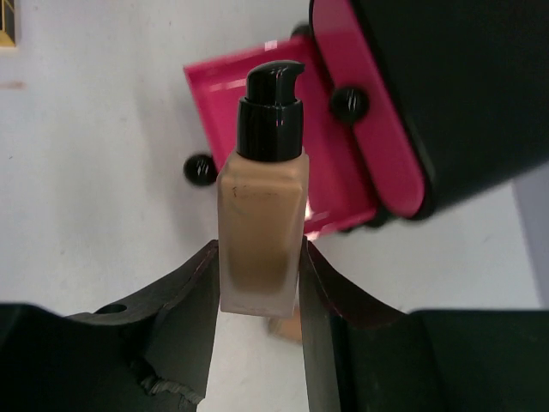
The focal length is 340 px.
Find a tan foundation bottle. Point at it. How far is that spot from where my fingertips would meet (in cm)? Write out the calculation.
Where the fingertips would meet: at (260, 248), depth ~ 14.9 cm
Tan foundation bottle: at (263, 178), depth ~ 11.5 cm
Ahead = object depth - fingertip depth = 11.5 - 14.9 = -3.4 cm
Right of the fingertips ~ 0.3 cm
Down from the fingertips ~ -2.8 cm
Straight-line distance = sqrt(ahead**2 + right**2 + down**2) = sqrt((-3.4)**2 + 0.3**2 + (-2.8)**2) = 4.4 cm
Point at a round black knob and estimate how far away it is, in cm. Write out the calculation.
Location: (199, 167)
Edges: (200, 154), (200, 185)
Size in pixels = 185 - 154 = 31 px
Actual size ~ 2.7 cm
Distance from the camera = focal length * actual size / size in pixels = 340 * 2.7 / 31 = 29.6 cm
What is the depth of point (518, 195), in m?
0.46
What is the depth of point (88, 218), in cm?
32.7
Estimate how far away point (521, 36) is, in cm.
25.1
